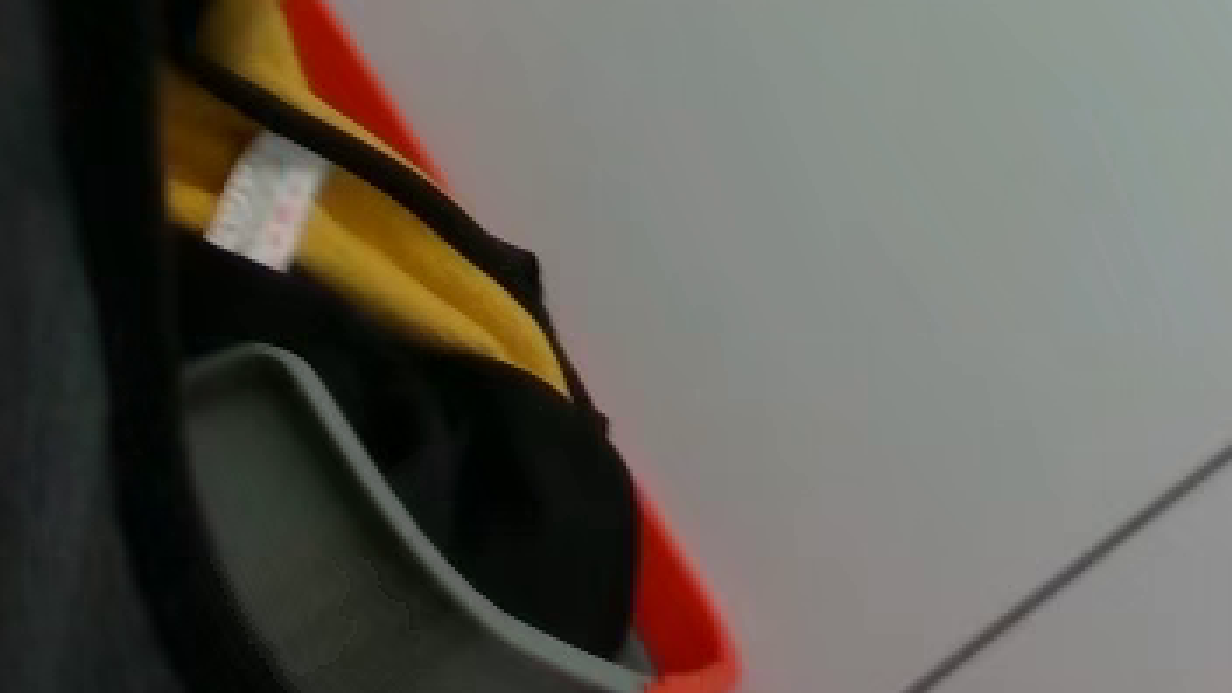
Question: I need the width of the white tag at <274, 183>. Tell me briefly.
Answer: 2.1 centimeters or so.

